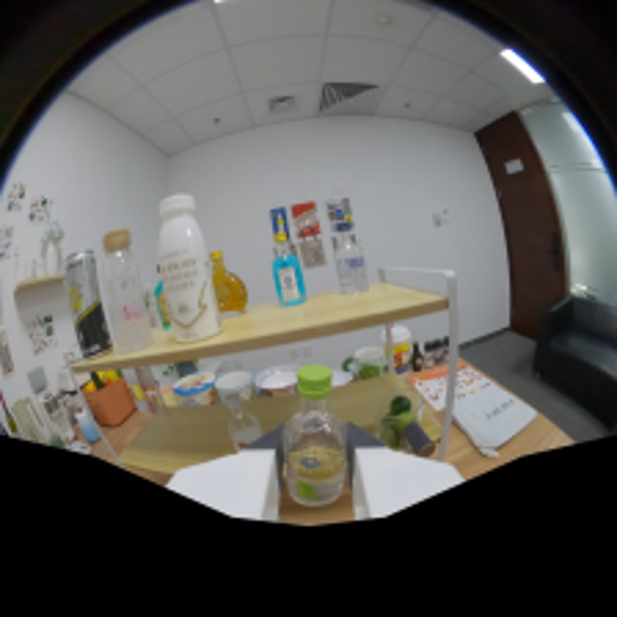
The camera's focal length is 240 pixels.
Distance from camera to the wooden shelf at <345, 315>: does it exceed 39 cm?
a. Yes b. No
b
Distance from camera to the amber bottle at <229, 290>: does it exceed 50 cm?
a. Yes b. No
b
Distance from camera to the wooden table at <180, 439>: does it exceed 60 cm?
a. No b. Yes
a
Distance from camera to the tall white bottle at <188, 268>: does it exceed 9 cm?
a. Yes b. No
a
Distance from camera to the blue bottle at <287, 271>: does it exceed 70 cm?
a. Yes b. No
b
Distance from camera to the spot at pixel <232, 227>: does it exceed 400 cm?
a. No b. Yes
a
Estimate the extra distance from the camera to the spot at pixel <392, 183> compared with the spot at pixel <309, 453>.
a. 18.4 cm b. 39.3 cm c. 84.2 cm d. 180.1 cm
d
